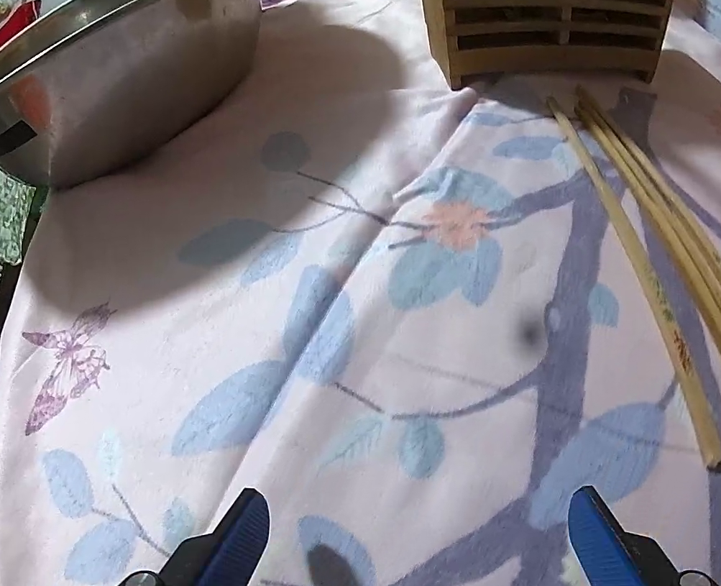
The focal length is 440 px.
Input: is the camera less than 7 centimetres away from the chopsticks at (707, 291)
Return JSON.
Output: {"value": false}
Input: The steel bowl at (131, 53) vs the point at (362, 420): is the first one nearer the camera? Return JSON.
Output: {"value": false}
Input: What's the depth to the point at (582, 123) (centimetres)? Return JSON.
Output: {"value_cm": 20.6}
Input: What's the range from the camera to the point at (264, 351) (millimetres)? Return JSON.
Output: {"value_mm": 163}
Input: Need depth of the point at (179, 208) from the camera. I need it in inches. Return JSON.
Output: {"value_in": 8.8}
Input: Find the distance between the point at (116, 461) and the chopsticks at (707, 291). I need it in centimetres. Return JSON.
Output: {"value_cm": 24.6}
